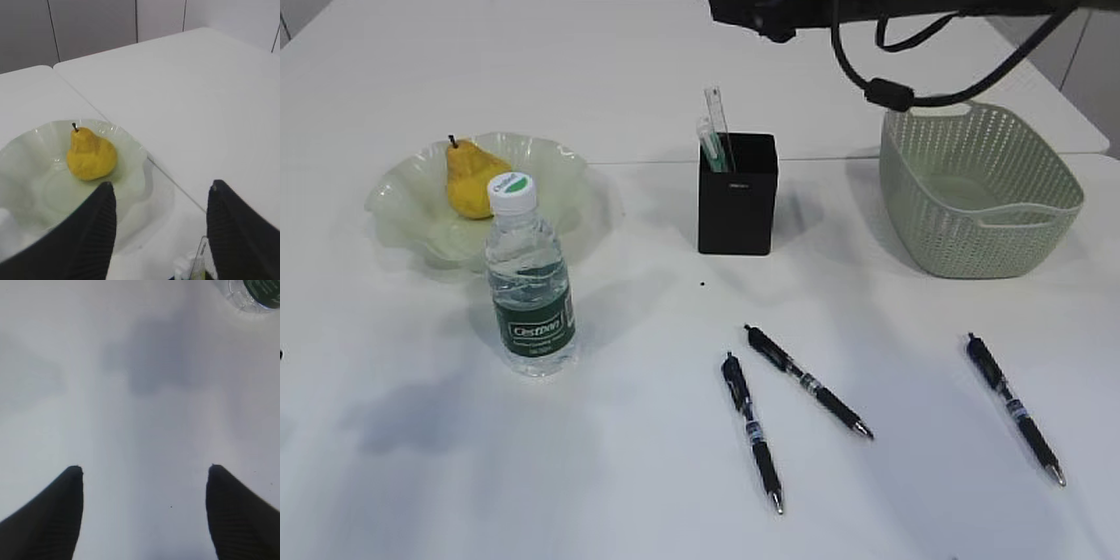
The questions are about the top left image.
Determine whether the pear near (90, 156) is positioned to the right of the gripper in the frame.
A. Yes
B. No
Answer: B.
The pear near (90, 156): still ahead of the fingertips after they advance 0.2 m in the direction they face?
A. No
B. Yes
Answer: B.
